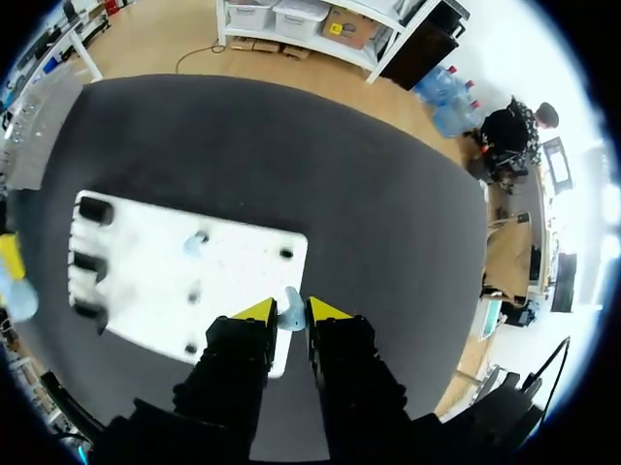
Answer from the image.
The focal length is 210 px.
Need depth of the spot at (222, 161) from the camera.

Approximately 19.6cm.

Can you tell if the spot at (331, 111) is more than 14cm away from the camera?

Yes.

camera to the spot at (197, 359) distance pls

Close to 16.2cm.

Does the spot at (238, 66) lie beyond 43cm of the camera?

Yes.

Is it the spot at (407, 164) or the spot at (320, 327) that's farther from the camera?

The spot at (407, 164) is further away.

